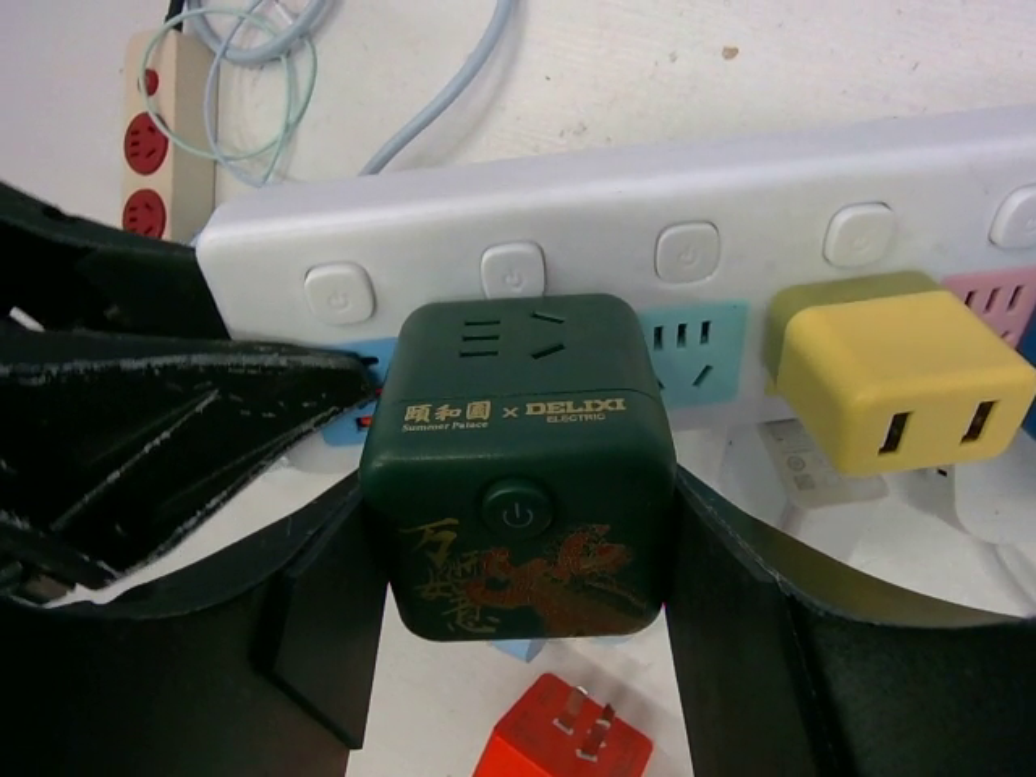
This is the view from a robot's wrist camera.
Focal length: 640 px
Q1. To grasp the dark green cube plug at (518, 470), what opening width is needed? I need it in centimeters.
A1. 5.5

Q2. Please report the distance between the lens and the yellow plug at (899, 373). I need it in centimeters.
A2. 12.5

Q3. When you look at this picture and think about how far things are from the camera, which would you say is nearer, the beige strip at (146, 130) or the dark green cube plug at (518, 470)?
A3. dark green cube plug

